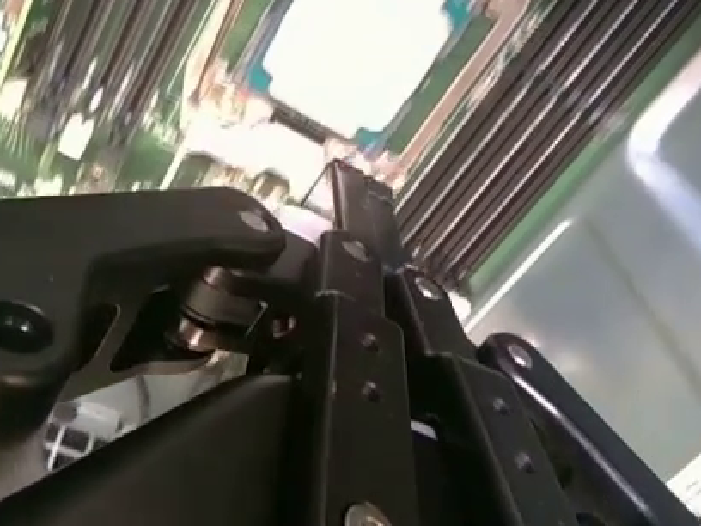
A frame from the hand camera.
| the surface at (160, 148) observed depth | 21.1cm |
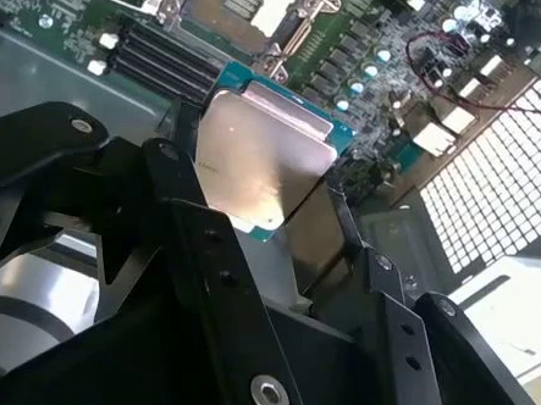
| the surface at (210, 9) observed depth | 28.2cm |
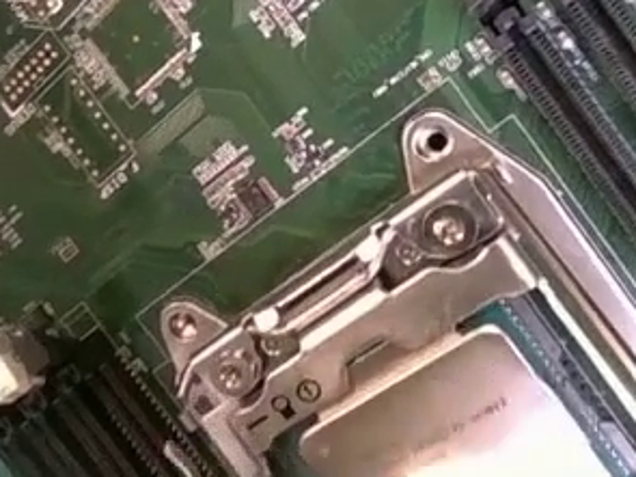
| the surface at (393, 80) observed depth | 14.4cm |
